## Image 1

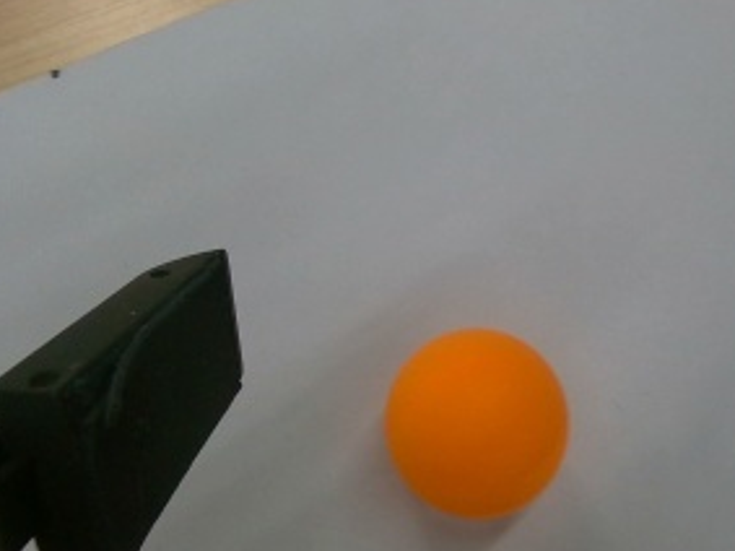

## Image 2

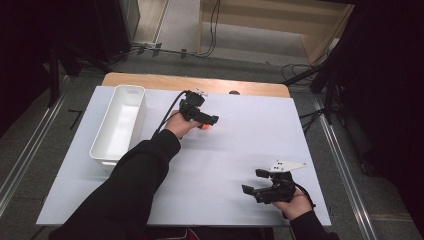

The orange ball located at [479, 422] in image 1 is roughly four centimetres across.
